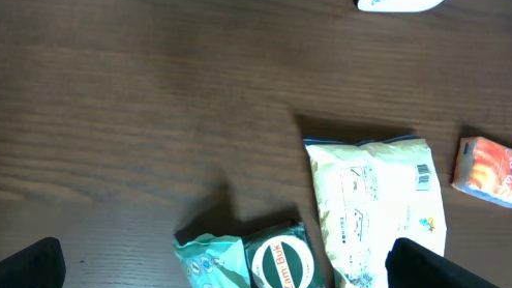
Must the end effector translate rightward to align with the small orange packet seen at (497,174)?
Yes
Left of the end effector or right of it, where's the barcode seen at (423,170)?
Right
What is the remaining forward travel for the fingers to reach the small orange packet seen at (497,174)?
About 19.7 centimeters
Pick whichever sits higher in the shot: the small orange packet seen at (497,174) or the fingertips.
The small orange packet seen at (497,174)
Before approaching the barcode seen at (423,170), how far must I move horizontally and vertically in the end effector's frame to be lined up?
17.7 centimeters to the right; 8.2 centimeters down
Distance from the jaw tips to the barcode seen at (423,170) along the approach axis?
About 18.2 centimeters
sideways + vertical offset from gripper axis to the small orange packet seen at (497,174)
25.9 centimeters to the right; 9.6 centimeters down
